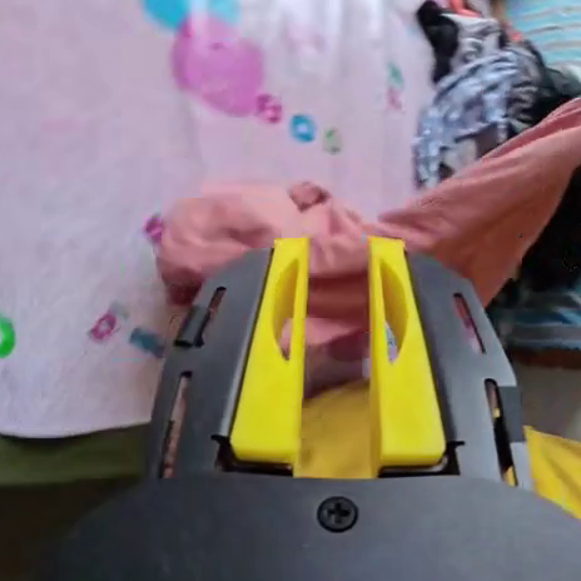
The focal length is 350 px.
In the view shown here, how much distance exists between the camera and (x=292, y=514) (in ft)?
0.169

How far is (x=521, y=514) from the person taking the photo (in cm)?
4.6

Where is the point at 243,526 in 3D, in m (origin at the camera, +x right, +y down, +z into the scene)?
(-0.008, 0.038, 0.050)

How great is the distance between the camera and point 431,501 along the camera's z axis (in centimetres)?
5.0

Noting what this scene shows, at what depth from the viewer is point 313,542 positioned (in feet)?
0.157

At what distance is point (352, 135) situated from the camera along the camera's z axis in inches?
18.75

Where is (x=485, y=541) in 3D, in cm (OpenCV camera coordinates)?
(3.0, 4.2, 4.4)

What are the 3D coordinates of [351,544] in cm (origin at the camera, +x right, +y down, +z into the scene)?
(0.8, 4.0, 4.7)

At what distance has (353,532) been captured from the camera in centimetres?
4.8

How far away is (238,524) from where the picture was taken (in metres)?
0.051

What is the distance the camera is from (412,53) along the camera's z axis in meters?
0.595

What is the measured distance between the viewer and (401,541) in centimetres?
4.6
